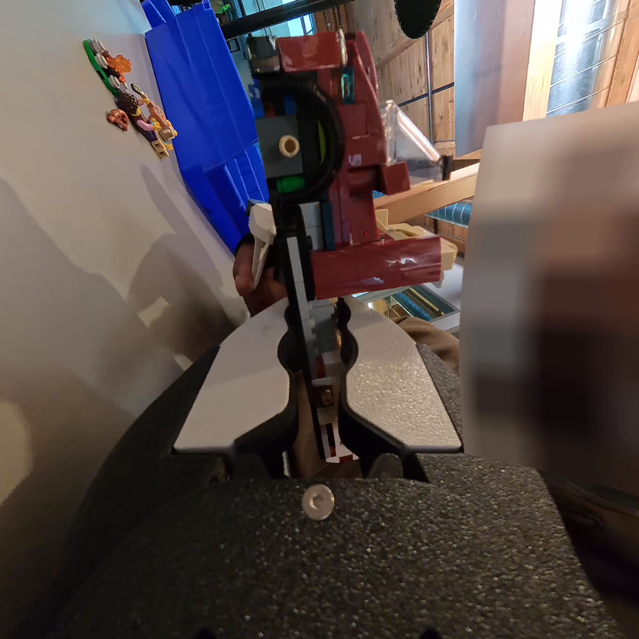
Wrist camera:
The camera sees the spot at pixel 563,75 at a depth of 55.0 inches.
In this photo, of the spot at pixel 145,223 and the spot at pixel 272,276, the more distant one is the spot at pixel 272,276.
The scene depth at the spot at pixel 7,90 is 4.1 inches.
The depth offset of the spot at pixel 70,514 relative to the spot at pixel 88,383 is -0.8 inches.
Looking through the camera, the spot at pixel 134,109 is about 8.1 inches away.
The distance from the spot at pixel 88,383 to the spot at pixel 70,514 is 1.5 inches.
